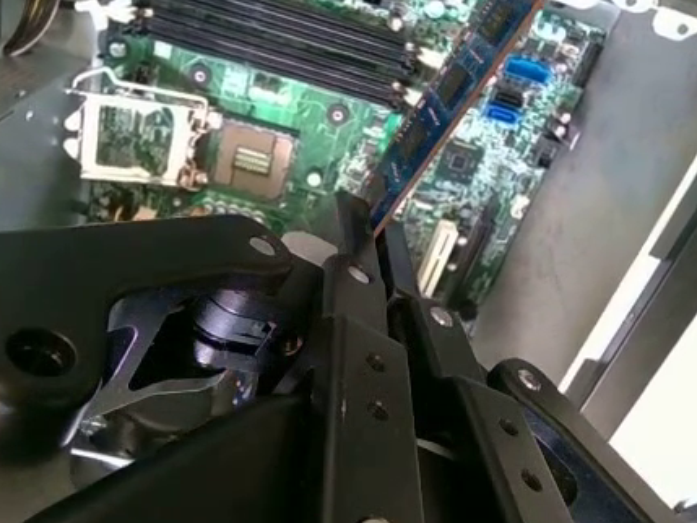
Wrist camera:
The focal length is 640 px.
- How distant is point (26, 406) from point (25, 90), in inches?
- Around 10.3 in
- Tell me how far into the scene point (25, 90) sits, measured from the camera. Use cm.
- Around 28.3 cm
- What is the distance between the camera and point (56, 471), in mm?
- Around 68 mm
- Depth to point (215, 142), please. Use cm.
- Around 35.1 cm
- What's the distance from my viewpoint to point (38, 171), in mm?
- Around 303 mm
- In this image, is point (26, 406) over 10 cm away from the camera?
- No
